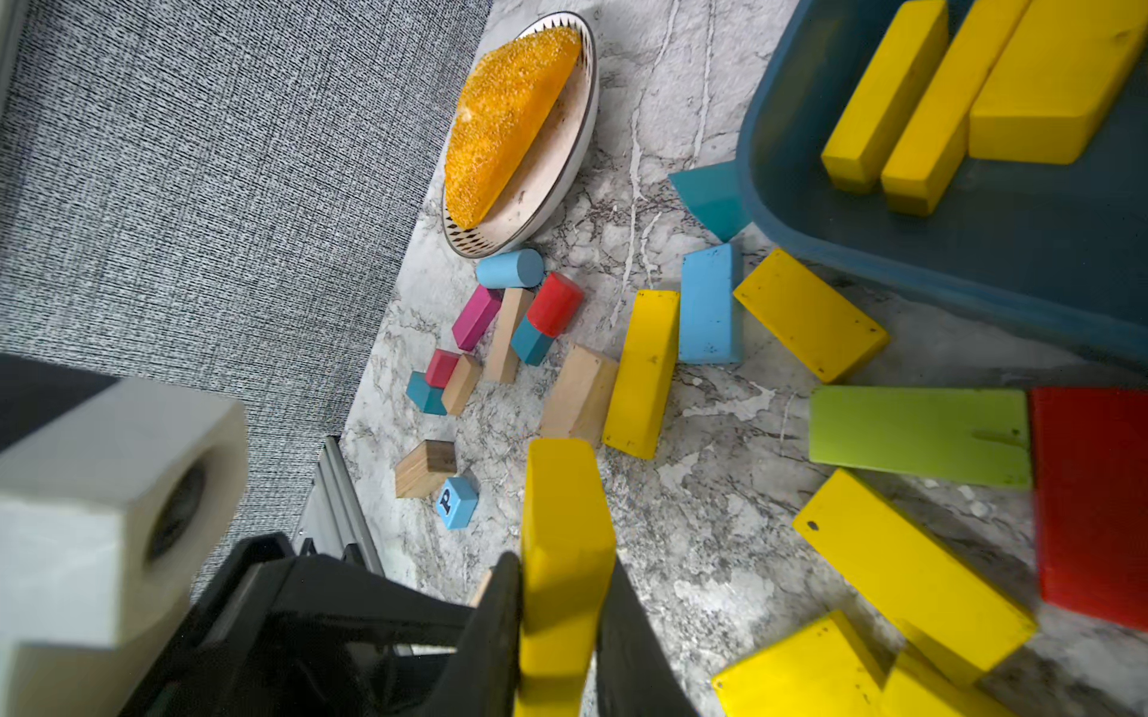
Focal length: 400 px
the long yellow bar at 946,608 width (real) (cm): 3.0
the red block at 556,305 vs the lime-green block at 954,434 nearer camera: lime-green block
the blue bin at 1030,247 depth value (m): 0.142
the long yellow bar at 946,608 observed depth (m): 0.131
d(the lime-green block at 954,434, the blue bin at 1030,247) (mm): 69
